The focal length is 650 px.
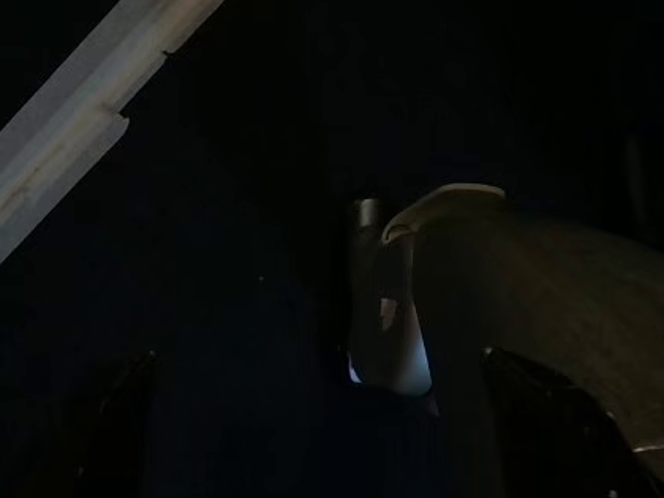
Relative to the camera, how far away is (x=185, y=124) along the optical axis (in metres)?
0.557

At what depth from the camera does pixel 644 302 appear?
5.33 inches

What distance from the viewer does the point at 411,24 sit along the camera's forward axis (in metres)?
0.599

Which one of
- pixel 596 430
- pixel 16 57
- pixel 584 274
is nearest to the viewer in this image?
pixel 596 430

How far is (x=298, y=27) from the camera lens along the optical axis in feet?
1.902

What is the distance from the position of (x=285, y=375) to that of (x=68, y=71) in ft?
1.075

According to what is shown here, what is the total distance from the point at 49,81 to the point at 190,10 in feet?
0.431

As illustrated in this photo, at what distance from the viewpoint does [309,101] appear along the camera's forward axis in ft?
1.936

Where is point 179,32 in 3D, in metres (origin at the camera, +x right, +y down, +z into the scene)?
(-0.129, -0.182, 0.549)

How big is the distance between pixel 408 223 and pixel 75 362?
0.361 meters

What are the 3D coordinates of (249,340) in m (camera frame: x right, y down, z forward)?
(-0.078, 0.086, 0.598)

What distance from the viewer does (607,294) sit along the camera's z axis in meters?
0.140

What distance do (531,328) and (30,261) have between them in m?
0.499

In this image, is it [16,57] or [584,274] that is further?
[16,57]

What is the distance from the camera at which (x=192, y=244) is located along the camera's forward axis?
1.875 ft

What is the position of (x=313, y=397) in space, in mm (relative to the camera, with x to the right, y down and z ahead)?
(-18, 144, 618)

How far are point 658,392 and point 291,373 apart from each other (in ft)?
1.688

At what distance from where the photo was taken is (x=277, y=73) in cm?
58.0

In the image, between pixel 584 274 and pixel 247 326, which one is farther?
pixel 247 326

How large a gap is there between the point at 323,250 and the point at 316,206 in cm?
4.2

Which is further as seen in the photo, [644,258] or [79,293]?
[79,293]

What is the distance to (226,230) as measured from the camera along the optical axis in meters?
0.579

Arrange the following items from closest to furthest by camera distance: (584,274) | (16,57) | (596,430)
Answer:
(596,430) → (584,274) → (16,57)
